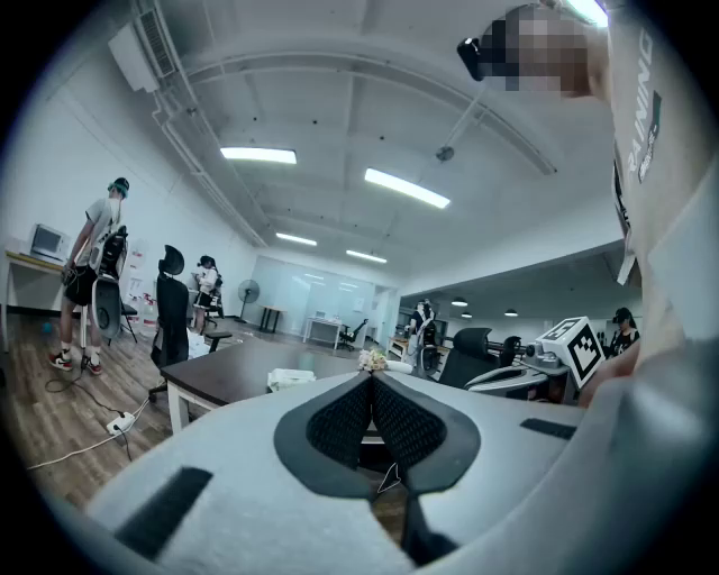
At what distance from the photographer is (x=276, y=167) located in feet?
9.994

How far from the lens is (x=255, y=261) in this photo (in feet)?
18.403

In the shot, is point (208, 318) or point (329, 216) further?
point (329, 216)

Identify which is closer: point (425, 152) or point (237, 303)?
point (425, 152)

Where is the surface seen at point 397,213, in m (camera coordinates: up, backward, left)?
(1.808, -3.952, -0.797)

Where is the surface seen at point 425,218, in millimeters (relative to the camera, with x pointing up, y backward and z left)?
(1682, -3852, -1474)

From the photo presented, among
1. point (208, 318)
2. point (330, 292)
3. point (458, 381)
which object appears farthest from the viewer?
point (330, 292)

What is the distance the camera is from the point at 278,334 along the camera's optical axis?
4756 millimetres

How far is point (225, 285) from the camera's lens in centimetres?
422.4

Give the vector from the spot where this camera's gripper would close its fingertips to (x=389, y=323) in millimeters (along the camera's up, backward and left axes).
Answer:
(-1277, -5881, -874)

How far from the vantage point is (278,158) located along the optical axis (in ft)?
6.010

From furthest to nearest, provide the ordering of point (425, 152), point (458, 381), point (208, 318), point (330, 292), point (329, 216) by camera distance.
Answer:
point (330, 292) > point (329, 216) > point (208, 318) > point (425, 152) > point (458, 381)

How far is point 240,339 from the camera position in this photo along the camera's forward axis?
312.7 cm

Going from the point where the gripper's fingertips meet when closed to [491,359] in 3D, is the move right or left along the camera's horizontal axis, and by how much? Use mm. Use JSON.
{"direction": "right", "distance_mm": 682}

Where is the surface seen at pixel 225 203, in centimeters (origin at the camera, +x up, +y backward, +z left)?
(192.9, -303.4, 322.0)

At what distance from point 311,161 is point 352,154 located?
2.867ft

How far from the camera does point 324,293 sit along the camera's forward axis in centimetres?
572.9

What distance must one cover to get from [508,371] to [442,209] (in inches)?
156.09

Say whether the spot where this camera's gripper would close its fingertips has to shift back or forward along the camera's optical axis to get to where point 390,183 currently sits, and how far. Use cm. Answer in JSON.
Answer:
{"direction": "forward", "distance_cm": 189.3}

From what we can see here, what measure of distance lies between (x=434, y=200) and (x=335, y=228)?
138.60 inches

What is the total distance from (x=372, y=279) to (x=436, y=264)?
8.052ft

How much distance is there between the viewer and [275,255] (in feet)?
18.860

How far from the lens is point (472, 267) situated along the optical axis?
2.945 meters

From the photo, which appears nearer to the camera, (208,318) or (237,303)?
(208,318)

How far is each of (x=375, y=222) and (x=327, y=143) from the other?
2529 millimetres

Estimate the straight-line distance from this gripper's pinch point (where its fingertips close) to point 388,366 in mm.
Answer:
1074

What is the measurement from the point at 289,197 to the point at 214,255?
8.311ft
